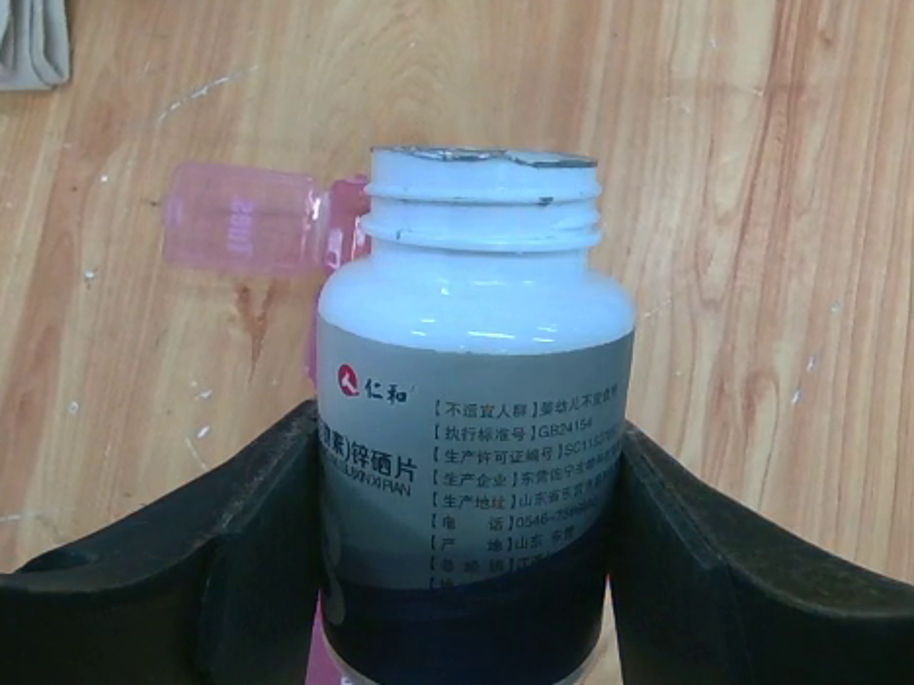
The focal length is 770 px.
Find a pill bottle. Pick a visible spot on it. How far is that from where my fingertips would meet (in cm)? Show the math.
Where the fingertips would meet: at (469, 426), depth ≈ 14.9 cm
Pill bottle: at (475, 344), depth ≈ 10.0 cm
Ahead = object depth - fingertip depth = 10.0 - 14.9 = -4.9 cm
Right of the fingertips ≈ 0.1 cm
Down from the fingertips ≈ -1.7 cm
Total distance = sqrt(ahead^2 + right^2 + down^2) = sqrt((-4.9)^2 + 0.1^2 + (-1.7)^2) = 5.2 cm
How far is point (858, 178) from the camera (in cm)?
21.6
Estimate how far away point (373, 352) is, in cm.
10.4
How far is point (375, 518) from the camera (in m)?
0.109
